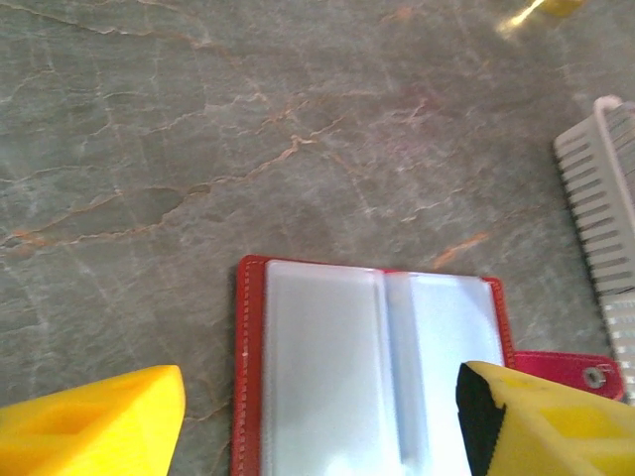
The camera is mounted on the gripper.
**How far is it from the fingertips to the red wallet seen at <367, 368> (millimeters)? Digits only.**
81

